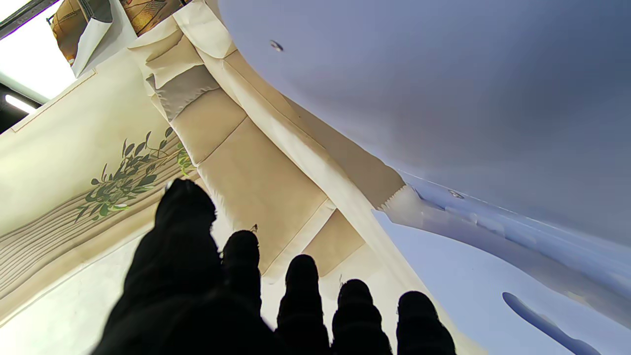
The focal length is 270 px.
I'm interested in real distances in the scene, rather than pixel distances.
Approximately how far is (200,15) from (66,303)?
1.01 metres

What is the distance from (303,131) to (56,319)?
70.0 cm

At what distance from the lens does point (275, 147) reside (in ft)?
2.32

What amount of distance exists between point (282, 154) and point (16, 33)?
3.54 meters

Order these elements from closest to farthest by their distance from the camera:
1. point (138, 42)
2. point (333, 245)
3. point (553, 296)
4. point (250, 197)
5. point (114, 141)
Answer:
point (553, 296)
point (333, 245)
point (250, 197)
point (114, 141)
point (138, 42)

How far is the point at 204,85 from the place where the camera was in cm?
85.9

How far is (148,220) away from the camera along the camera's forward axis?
0.67 metres

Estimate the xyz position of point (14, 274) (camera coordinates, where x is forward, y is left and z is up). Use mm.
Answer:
(669, 742, -234)

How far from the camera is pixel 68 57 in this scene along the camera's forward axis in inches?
93.73

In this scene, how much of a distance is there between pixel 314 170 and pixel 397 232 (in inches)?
14.27

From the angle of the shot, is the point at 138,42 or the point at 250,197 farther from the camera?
the point at 138,42

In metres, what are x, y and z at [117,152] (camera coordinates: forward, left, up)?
(0.869, 0.609, 0.099)

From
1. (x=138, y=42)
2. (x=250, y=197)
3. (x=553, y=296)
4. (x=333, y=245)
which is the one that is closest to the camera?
(x=553, y=296)

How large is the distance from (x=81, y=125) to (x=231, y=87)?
590mm

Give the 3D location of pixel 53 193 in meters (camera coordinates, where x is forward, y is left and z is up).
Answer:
(0.838, 0.795, -0.033)

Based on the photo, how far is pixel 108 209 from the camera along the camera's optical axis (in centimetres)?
73.2

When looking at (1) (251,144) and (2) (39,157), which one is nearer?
(1) (251,144)

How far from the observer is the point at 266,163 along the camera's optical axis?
683 mm

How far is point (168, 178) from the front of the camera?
0.76 meters

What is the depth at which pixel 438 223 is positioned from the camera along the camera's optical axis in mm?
238

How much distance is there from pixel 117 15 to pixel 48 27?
905 millimetres

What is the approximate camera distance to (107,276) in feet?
1.98

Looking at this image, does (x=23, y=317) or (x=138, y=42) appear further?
(x=138, y=42)
